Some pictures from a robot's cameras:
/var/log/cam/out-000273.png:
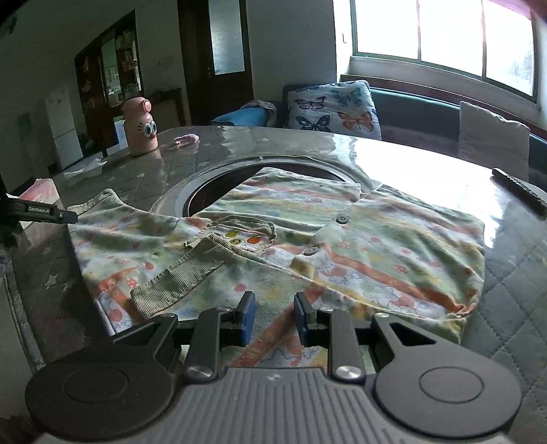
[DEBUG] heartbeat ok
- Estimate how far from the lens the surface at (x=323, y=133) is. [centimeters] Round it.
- About 59 cm.
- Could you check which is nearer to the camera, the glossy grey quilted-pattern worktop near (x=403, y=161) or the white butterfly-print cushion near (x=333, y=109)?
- The glossy grey quilted-pattern worktop.
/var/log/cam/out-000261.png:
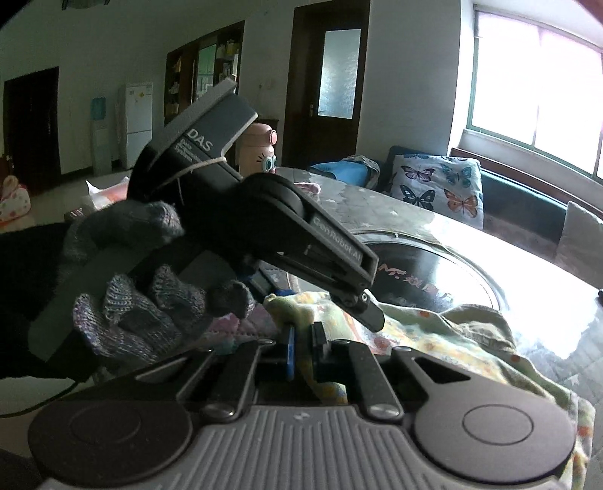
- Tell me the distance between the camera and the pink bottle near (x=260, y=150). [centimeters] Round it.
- About 62 cm.
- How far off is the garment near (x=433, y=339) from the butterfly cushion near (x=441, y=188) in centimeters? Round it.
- About 159 cm.
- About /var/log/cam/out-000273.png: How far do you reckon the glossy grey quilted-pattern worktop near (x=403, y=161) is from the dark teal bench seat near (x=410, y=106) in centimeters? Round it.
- About 144 cm.
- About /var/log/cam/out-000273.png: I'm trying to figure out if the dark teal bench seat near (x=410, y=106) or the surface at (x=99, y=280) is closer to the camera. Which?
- The surface at (x=99, y=280).
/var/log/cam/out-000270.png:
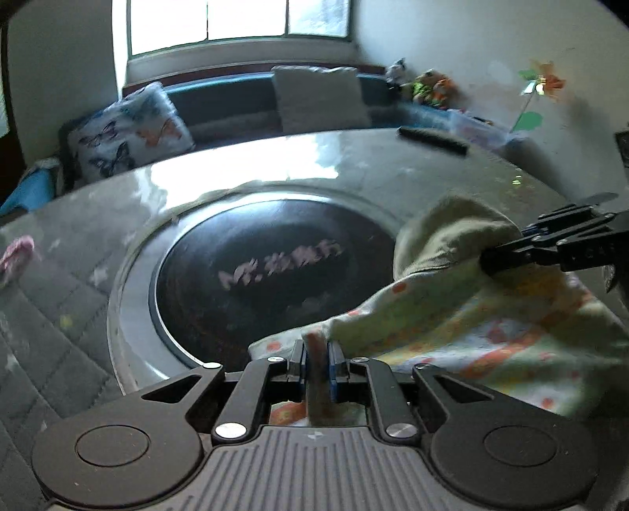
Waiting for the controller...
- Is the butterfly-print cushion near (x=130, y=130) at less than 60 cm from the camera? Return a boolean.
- False
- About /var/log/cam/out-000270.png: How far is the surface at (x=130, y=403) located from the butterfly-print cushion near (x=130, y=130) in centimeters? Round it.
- About 160 cm.
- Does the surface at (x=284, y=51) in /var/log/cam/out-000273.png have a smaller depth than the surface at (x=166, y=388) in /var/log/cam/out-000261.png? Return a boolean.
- False
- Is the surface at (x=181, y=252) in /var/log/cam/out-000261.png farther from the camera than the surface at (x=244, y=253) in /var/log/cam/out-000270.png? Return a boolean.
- False
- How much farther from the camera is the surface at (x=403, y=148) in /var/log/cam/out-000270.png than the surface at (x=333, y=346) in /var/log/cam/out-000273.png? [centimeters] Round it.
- 44 cm.
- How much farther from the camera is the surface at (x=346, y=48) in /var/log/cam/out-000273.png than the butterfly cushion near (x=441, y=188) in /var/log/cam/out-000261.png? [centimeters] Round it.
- 28 cm.
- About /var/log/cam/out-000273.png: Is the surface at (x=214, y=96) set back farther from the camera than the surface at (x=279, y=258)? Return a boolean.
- True
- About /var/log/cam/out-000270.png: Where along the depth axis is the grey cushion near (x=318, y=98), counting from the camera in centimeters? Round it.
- About 162 cm.
